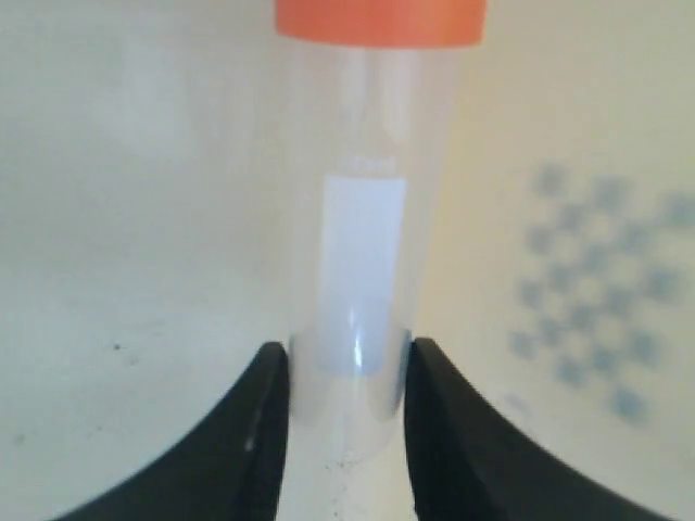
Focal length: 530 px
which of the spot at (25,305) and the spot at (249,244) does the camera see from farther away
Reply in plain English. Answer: Comparing how far the spot at (25,305) and the spot at (249,244) are from the camera, the farther is the spot at (249,244).
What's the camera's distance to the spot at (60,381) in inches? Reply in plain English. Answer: In this image, the depth of the spot at (60,381) is roughly 5.5 inches.
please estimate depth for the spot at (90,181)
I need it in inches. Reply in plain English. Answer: The picture puts the spot at (90,181) at a depth of 5.0 inches.
